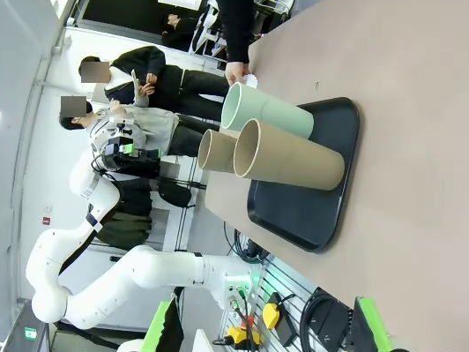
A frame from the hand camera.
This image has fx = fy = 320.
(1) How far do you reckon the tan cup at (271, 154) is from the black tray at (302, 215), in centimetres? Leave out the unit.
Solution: 18.6
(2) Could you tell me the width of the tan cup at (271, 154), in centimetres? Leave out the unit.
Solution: 7.0
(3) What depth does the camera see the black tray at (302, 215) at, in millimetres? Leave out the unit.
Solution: 576
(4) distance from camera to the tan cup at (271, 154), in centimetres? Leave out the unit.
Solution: 42.1
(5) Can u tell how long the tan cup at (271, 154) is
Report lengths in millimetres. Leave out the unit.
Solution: 172
